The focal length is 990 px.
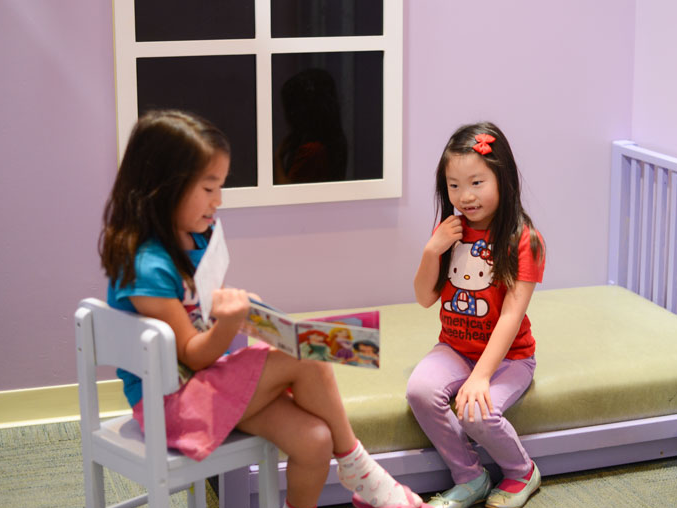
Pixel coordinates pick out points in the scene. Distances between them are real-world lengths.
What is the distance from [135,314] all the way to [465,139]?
91 centimetres

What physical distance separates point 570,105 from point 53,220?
1.65 meters

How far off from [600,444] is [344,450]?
0.83m

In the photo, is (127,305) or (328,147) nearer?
(127,305)

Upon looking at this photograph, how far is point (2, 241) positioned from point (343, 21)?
3.79ft

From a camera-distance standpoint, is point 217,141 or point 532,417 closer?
point 217,141

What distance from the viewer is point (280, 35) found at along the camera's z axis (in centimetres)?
285

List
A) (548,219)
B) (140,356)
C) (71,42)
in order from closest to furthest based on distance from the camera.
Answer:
(140,356) < (71,42) < (548,219)

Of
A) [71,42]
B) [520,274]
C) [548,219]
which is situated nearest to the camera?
[520,274]

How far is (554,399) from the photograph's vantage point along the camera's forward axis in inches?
93.3

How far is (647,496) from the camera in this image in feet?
7.62

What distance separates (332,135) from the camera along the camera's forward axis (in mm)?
2963

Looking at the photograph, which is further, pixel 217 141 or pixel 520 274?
pixel 520 274

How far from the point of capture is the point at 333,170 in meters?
2.99

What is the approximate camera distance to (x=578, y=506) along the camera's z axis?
7.48 ft

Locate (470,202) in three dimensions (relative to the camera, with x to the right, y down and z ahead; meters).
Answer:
(0.30, -0.12, 2.25)

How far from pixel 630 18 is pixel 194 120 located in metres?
1.92

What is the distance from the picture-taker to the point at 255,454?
6.03 feet

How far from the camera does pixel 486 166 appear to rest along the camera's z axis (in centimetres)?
223

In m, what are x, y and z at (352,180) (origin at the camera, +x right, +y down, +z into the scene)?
(0.04, -0.22, 3.01)

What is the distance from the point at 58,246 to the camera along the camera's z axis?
111 inches

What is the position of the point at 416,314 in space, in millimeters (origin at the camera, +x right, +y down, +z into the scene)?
(234, 181, 2947)

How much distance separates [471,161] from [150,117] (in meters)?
0.78
